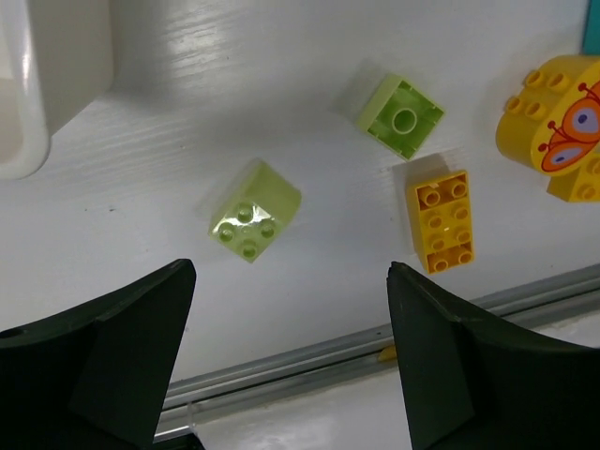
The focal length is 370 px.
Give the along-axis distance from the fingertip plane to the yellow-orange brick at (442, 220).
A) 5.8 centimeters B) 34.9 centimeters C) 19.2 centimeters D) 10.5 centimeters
A
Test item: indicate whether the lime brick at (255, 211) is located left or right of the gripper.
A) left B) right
A
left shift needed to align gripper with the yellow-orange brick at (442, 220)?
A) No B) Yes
A
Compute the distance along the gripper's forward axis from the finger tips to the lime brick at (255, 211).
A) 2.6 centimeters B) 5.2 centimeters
B
